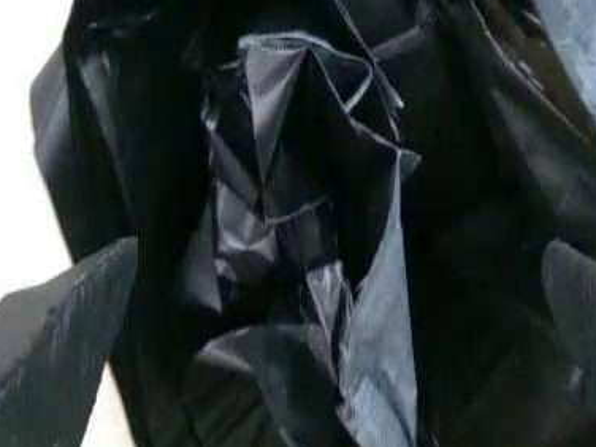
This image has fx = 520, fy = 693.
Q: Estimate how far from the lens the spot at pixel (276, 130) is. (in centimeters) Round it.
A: 20
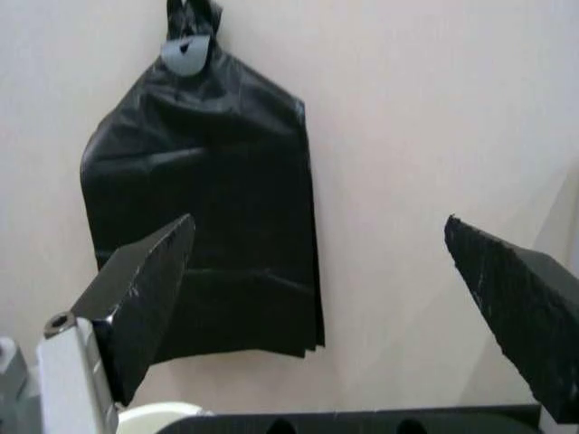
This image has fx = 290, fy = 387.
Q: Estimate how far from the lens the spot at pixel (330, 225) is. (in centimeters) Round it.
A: 49
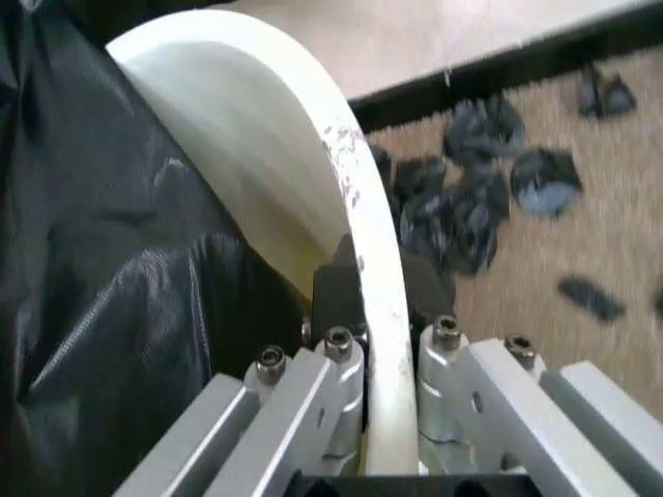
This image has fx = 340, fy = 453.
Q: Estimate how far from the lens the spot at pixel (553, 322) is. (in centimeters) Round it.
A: 33
